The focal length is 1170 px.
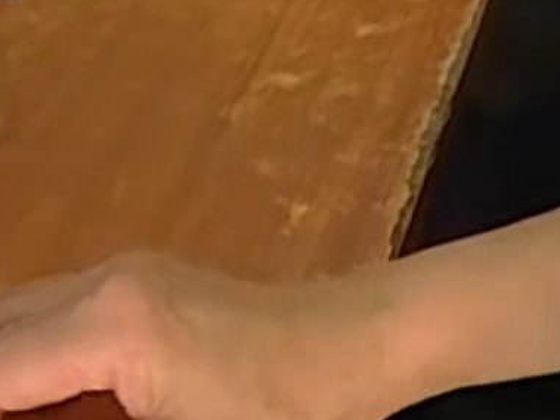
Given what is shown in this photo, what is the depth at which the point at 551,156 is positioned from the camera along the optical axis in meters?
0.922

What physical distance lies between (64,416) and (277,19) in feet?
0.849

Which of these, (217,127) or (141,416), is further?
(217,127)

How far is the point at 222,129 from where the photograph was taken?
496 mm

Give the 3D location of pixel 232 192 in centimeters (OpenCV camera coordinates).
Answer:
(-1.9, -0.7, 46.8)

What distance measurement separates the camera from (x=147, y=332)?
331 millimetres

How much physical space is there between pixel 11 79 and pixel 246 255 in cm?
15.3

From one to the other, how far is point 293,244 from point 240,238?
0.82 inches

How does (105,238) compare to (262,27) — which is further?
(262,27)

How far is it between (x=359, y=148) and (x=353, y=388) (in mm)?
151

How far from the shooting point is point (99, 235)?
45.7cm

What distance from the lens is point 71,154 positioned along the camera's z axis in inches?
19.35

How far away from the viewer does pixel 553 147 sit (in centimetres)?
91.7

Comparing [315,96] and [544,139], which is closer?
[315,96]

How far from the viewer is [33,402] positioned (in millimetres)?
339

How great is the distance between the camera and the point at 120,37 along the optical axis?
0.543m

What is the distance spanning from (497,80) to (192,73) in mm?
396

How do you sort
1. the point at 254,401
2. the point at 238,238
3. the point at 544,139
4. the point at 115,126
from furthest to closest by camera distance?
the point at 544,139 > the point at 115,126 > the point at 238,238 > the point at 254,401

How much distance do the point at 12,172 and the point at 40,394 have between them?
0.171 metres

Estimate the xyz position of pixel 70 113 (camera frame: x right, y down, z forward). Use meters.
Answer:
(-0.091, -0.042, 0.511)

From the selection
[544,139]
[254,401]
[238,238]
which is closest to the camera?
[254,401]

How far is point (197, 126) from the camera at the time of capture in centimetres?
49.9

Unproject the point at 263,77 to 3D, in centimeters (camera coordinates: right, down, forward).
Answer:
(-0.7, -5.9, 51.7)
